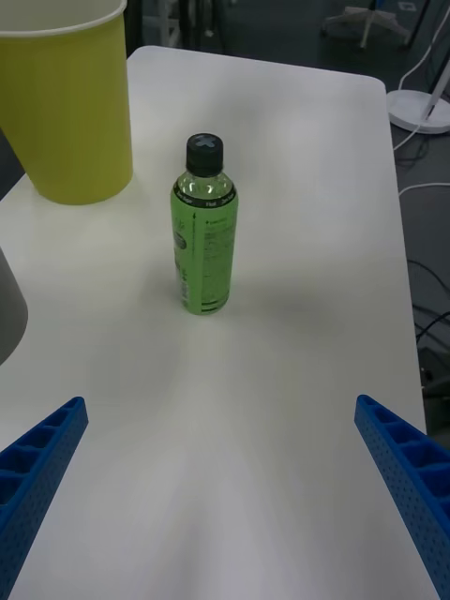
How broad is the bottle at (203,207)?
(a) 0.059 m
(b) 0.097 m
(a)
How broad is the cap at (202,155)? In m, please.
0.029 m
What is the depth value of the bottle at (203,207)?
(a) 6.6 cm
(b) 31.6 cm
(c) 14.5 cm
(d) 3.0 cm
(b)
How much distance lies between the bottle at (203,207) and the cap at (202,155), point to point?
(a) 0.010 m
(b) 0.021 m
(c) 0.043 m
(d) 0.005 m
(c)
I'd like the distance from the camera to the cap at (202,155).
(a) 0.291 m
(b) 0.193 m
(a)
